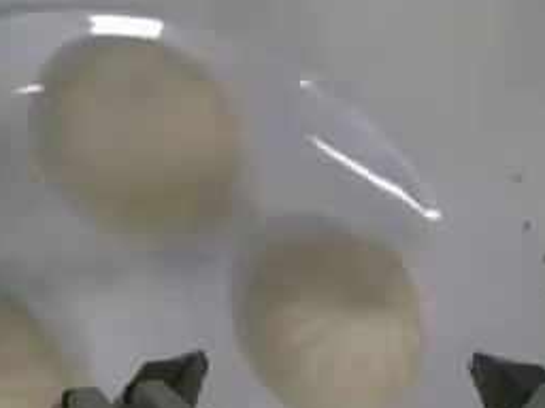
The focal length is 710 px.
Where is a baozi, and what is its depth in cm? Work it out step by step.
Location: (333, 315)
Edges: (235, 318), (422, 318)
Apparent size = 422 - 235 = 187 px
Real size: about 8.3 cm
Depth = focal length * real size / apparent size = 710 * 8.3 / 187 = 31.5 cm
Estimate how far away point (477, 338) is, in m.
0.357
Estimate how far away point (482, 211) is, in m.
0.390
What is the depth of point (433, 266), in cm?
35.9
